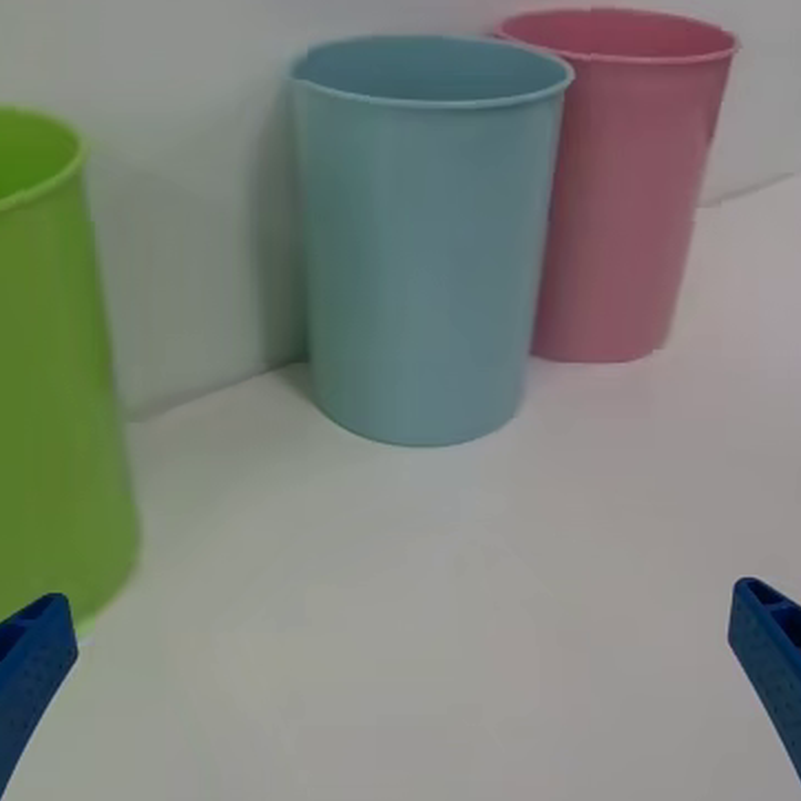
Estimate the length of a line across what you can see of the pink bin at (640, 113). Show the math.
Actual size: about 25.6 cm
Opposite edges: (615, 9), (652, 348)
Apparent size = sqrt((652 - 615)^2 + (348 - 9)^2) = 341 px
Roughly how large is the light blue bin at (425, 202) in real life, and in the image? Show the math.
Actual size: about 26.2 cm
Opposite edges: (432, 38), (432, 443)
Apparent size = 443 - 38 = 405 px
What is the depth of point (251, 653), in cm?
42.9
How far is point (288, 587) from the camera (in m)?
0.466
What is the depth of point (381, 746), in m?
0.386
